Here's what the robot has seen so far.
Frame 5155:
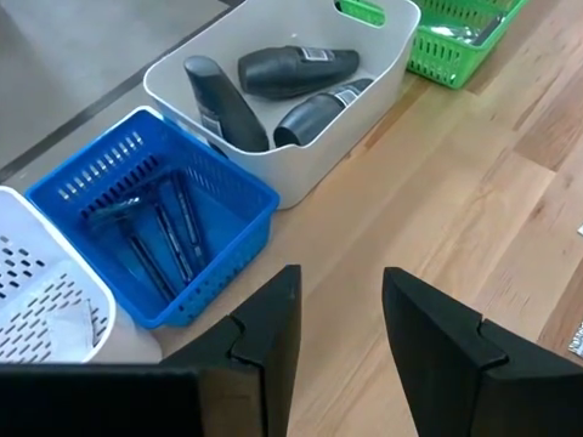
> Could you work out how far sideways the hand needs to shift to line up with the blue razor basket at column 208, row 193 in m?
Probably 0.093 m left.
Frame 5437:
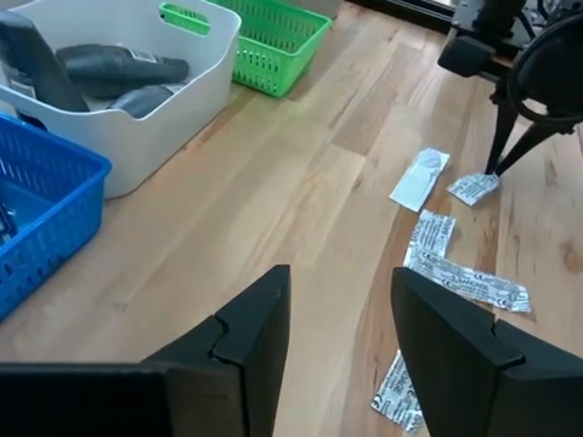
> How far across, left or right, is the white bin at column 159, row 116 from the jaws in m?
Something like 0.117 m left.
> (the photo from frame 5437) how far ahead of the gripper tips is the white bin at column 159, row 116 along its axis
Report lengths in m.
0.194 m in the pointing direction.
